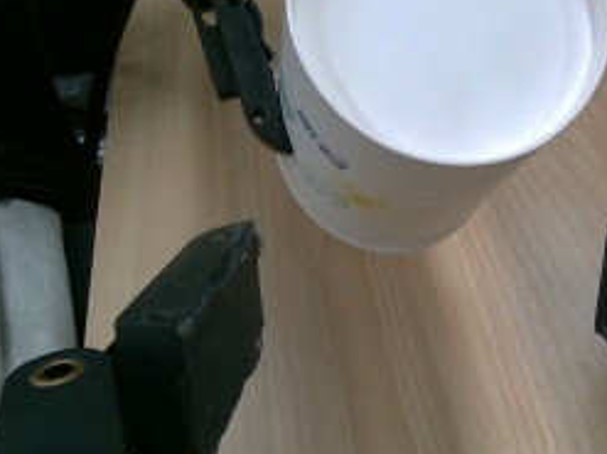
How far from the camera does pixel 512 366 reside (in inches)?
7.76

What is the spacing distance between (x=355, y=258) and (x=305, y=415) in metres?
0.072

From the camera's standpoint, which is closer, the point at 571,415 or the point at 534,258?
the point at 571,415

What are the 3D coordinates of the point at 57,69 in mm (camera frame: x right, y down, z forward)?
(-195, -127, 467)

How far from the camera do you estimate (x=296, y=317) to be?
0.784 ft

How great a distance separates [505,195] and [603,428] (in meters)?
0.109

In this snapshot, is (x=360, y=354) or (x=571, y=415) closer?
(x=571, y=415)

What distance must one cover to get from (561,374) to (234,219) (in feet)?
0.562

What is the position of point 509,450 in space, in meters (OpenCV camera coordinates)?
(0.074, 0.080, 0.182)

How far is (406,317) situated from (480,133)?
0.134 meters

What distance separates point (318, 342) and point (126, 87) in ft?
0.771

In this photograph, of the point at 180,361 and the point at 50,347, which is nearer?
the point at 180,361

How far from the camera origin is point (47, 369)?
0.071 metres

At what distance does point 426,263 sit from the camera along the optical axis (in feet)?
0.764

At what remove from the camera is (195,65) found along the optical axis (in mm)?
365

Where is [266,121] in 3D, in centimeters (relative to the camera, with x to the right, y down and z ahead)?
(-0.8, -2.6, 13.5)

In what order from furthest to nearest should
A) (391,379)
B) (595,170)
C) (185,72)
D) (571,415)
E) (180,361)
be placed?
(185,72) > (595,170) > (391,379) > (571,415) > (180,361)

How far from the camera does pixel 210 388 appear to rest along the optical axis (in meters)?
0.077

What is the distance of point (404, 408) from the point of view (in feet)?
0.664

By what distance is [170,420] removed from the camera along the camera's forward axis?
71 mm

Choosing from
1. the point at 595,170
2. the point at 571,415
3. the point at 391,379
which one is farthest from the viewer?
the point at 595,170

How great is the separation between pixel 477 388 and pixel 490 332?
2.4 cm

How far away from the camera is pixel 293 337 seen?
0.235m
